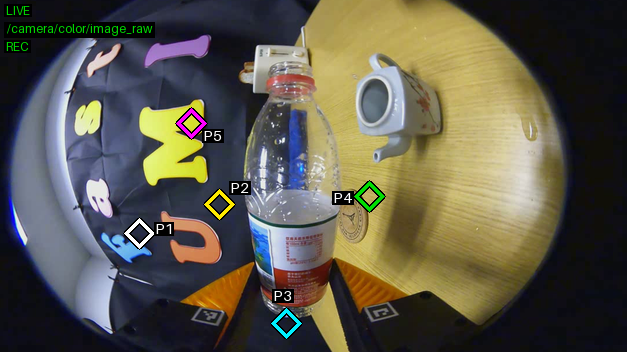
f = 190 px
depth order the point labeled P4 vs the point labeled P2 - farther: The point labeled P2
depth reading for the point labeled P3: 56.9 cm
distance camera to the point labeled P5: 51.2 cm
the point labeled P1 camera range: 53.6 cm
